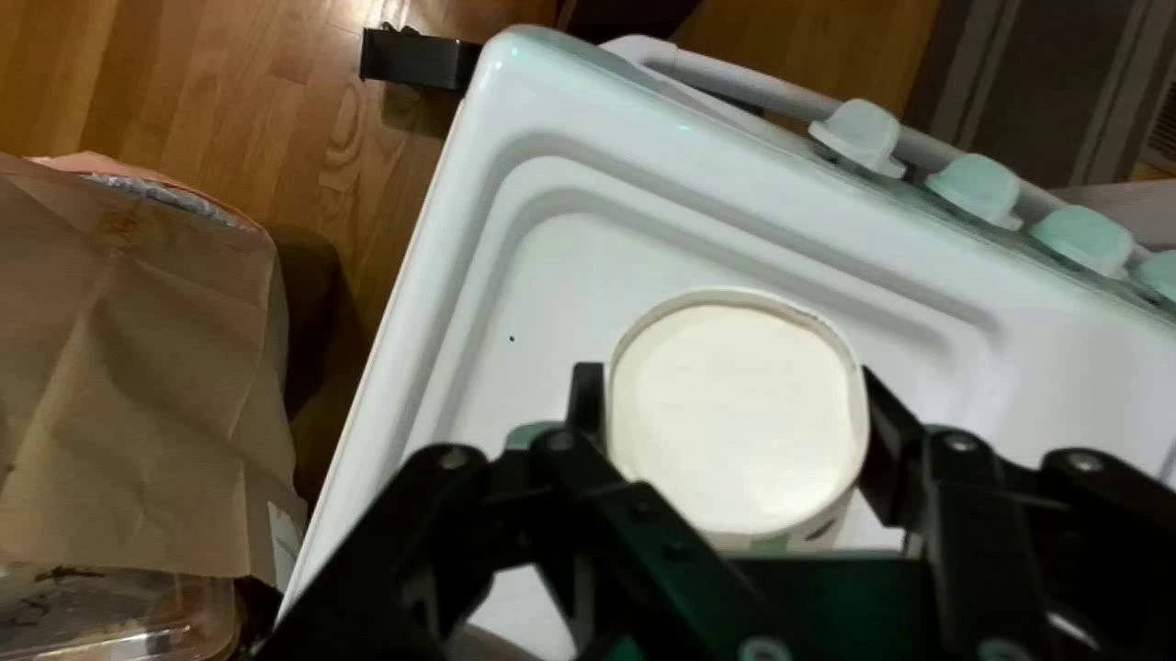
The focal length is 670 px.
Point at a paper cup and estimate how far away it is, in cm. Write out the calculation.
Position in the image: (735, 413)
Endpoints: (633, 326), (849, 495)
Size in the image = √((849 - 633)² + (495 - 326)²) = 274 px
Physical size ≈ 6.2 cm
Distance from the camera = focal length · physical size / size in the image = 670 · 6.2 / 274 = 15.2 cm
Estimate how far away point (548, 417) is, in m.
0.28
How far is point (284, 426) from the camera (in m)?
0.48
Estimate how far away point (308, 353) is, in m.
1.15
